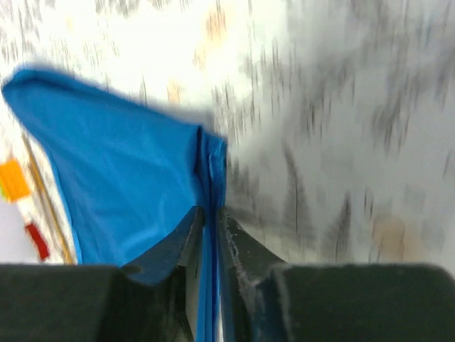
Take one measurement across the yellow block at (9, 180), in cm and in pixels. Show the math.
True size ~ 6.2 cm
Edge pixels: (2, 163), (18, 198)
Size in the image = sqrt((18 - 2)**2 + (198 - 163)**2) = 38 px
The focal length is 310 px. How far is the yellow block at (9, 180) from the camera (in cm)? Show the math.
Depth = focal length * true size / size in the image = 310 * 6.2 / 38 = 50.6 cm
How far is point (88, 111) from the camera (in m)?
0.20
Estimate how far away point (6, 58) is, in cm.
33.0
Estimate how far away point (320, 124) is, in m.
0.10
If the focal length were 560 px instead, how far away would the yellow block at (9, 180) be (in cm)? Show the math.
Depth = focal length * true size / size in the image = 560 * 6.2 / 38 = 91.4 cm
